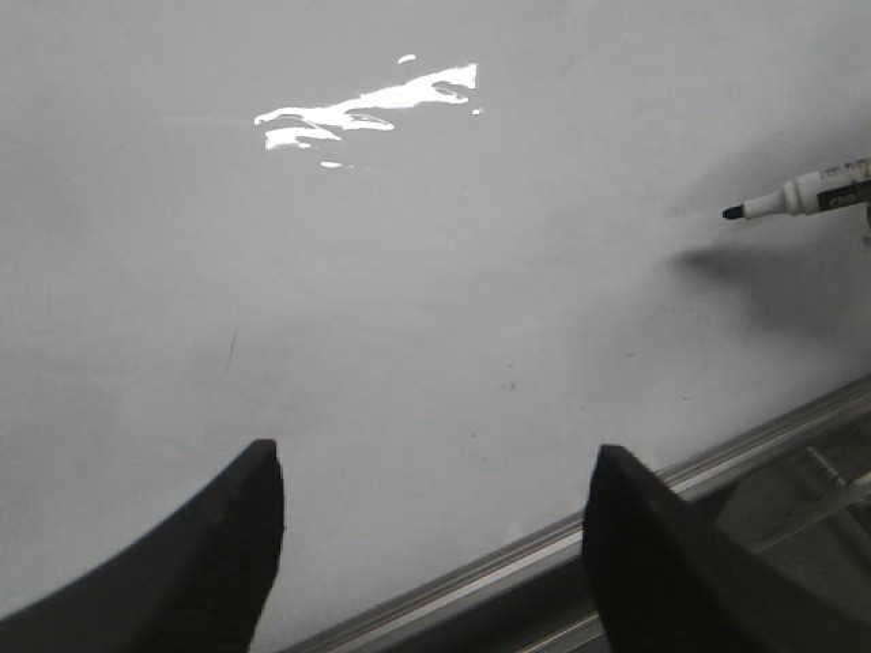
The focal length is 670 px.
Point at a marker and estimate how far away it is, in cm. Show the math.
Position in the image: (836, 187)
Edge pixels: (795, 179), (802, 212)
Span in pixels = sqrt((802 - 795)^2 + (212 - 179)^2) = 34 px
Real span ≈ 1.2 cm
Distance from the camera = focal length * real span / span in pixels = 670 * 1.2 / 34 = 23.6 cm
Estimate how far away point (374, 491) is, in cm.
26.8
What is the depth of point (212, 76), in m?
0.217
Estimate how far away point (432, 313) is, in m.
0.257
